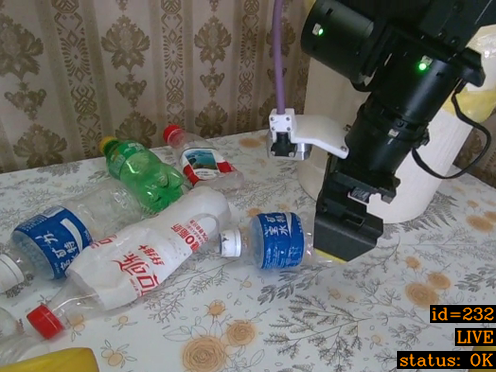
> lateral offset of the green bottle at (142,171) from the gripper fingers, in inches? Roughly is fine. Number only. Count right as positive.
-7
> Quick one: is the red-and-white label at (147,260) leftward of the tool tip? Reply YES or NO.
YES
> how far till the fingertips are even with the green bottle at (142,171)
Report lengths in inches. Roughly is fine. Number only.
15
